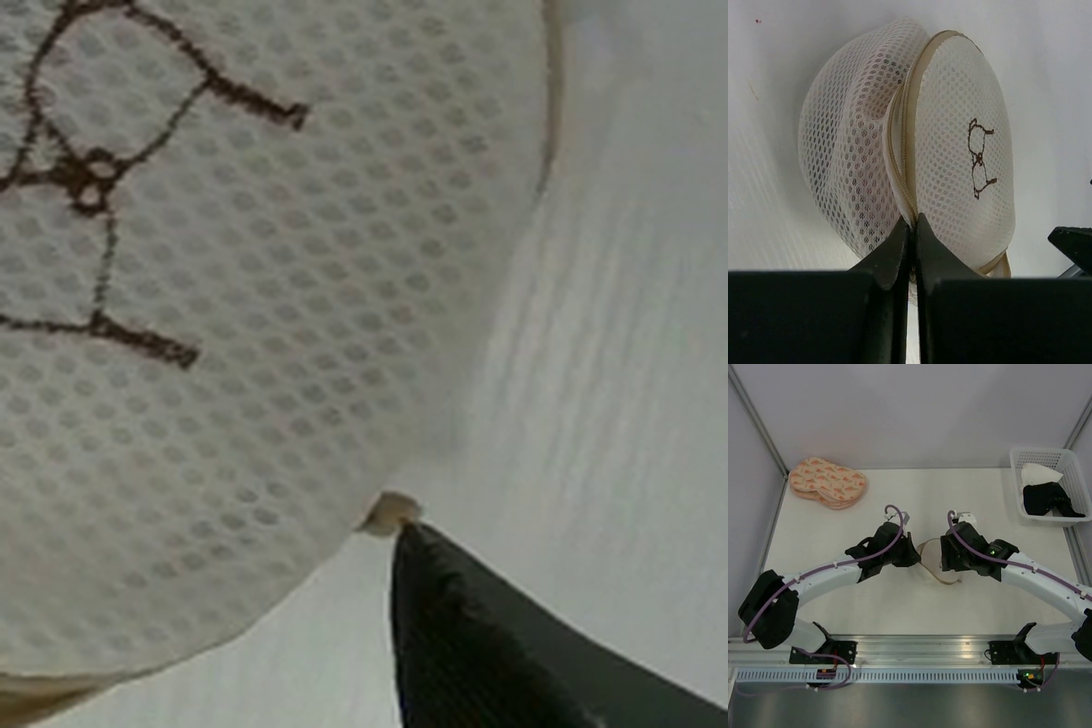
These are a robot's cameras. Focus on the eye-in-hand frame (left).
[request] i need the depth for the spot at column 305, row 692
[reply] 28.4 centimeters.
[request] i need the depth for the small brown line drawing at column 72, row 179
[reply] 19.3 centimeters.
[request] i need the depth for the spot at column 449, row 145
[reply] 21.6 centimeters.
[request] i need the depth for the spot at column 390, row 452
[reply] 22.5 centimeters.
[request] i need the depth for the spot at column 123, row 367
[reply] 20.2 centimeters.
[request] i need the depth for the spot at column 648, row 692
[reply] 10.5 centimeters.
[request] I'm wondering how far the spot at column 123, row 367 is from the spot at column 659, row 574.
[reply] 12.3 centimeters.
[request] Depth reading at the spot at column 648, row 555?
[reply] 28.0 centimeters.
